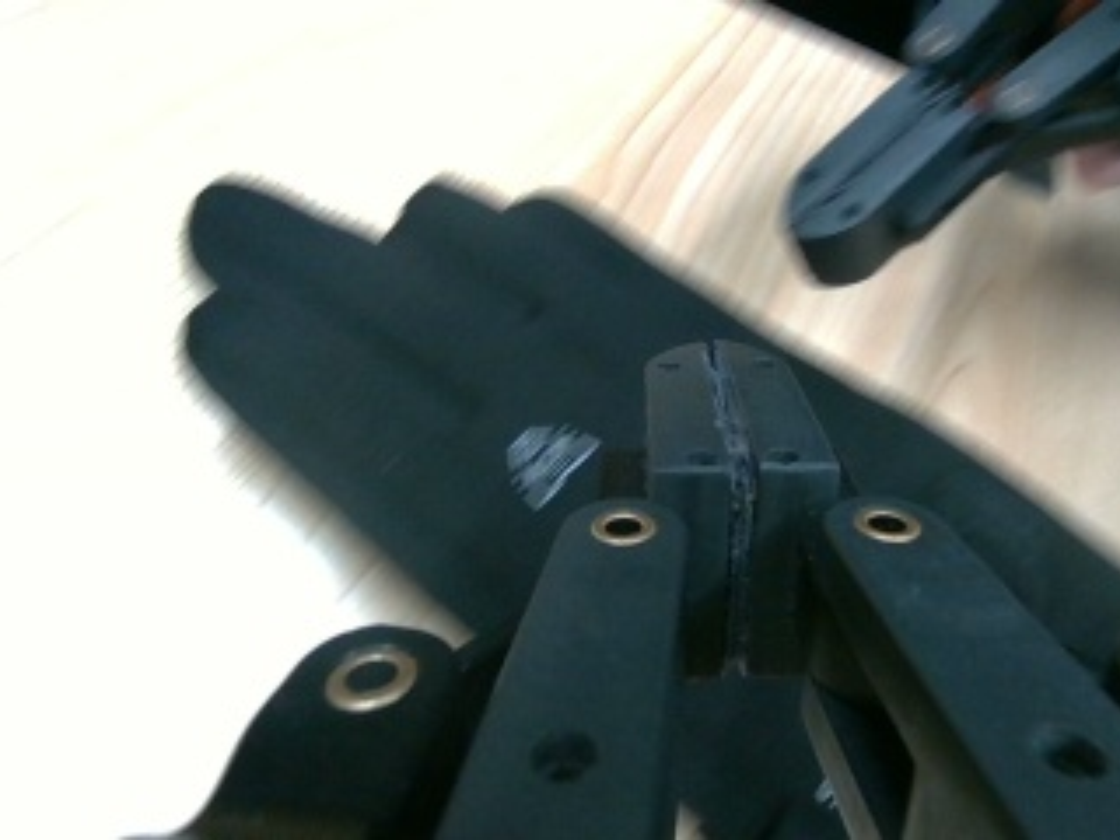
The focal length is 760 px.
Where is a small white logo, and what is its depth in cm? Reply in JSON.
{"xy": [547, 449], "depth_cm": 14.9}
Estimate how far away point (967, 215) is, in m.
0.270
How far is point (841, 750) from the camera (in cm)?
7.3
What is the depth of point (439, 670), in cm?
6.0
